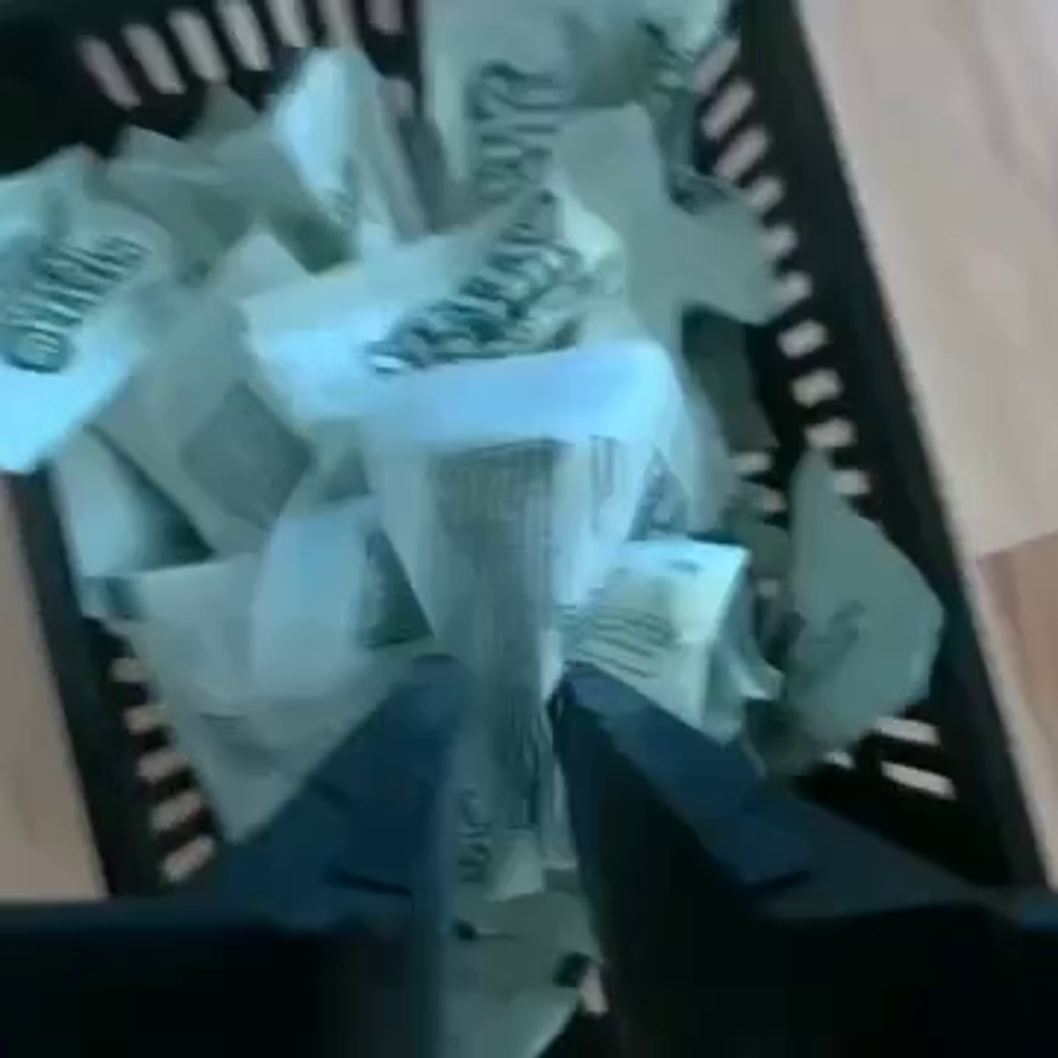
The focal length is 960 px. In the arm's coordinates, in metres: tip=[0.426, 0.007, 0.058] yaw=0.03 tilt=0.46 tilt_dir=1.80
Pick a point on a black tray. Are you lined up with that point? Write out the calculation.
Black tray: at (42, 72)
Where the gripper would land: (515, 694)
Error right in the picture: about -0.062 m
Error up in the picture: about 0.081 m
Picture right, in the arm's axes = (cos(yaw), sin(yaw)) = (cos(0.03), sin(0.03)) = (1.000, 0.030)
Picture up, in the arm's axes = (-sin(yaw), cos(yaw)) = (-0.030, 1.000)
Move = error right * picture right + error up * picture up = -0.062 * (1.000, 0.030) + 0.081 * (-0.030, 1.000) = (-0.064, 0.079) m
New position = tip + move = (0.426, 0.007) + (-0.064, 0.079) = (0.362, 0.086) m
Length of the move = sqrt((-0.064)^2 + 0.079^2) = 0.102 m
Lined up (within 0.02 m)? 0.102 >= 0.02, so no
